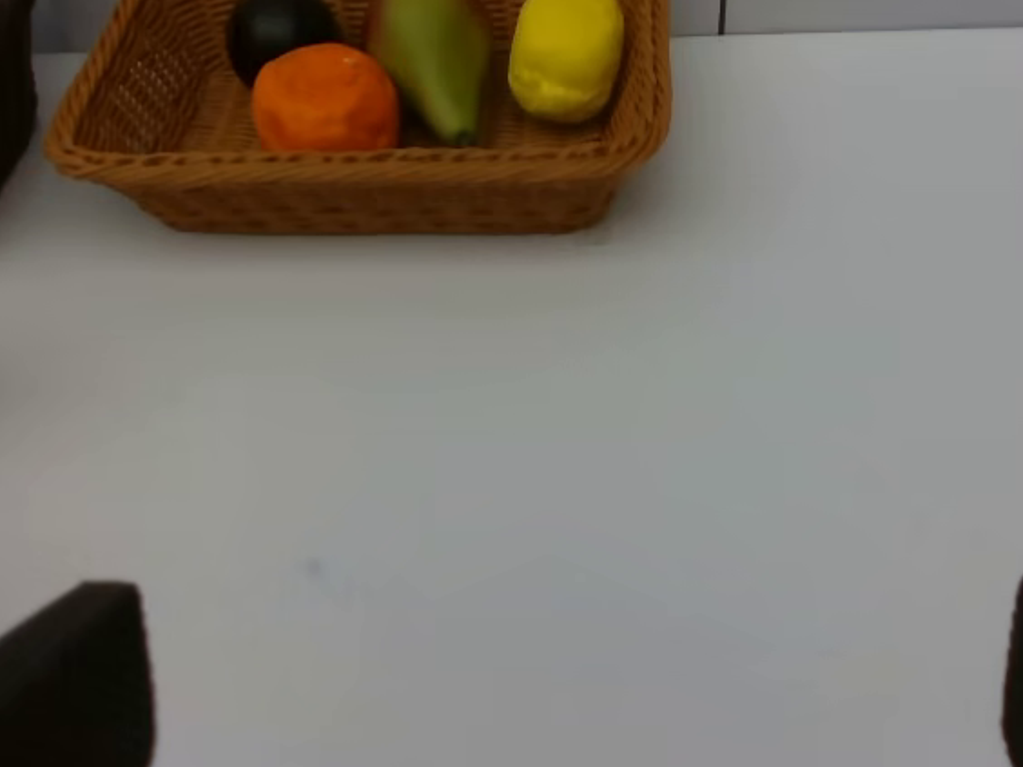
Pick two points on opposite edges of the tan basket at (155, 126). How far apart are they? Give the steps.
Actual span ≈ 29.2 cm
Edges: (65, 101), (670, 86)
Apparent span = √((670 − 65)² + (101 − 86)²) = 605 px
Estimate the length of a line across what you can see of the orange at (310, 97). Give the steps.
Actual span ≈ 7.1 cm
Edges: (253, 97), (396, 97)
Apparent span = 396 − 253 = 143 px
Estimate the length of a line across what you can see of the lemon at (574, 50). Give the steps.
Actual span ≈ 5.5 cm
Edges: (514, 38), (618, 60)
Apparent span = √((618 − 514)² + (60 − 38)²) = 106 px
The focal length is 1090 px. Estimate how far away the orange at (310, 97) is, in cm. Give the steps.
Distance from the camera = focal length × actual span ÷ apparent span = 1090 × 7.1 ÷ 143 = 54.1 cm
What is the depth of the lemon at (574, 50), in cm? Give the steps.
Distance from the camera = focal length × actual span ÷ apparent span = 1090 × 5.5 ÷ 106 = 56.6 cm
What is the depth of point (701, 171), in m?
0.584
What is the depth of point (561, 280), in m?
0.534
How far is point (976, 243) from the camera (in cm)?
53.5
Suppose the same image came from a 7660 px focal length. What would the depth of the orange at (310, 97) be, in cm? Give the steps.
Distance from the camera = focal length × actual span ÷ apparent span = 7660 × 7.1 ÷ 143 = 380.3 cm
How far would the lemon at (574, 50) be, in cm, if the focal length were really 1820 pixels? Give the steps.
Distance from the camera = focal length × actual span ÷ apparent span = 1820 × 5.5 ÷ 106 = 94.4 cm
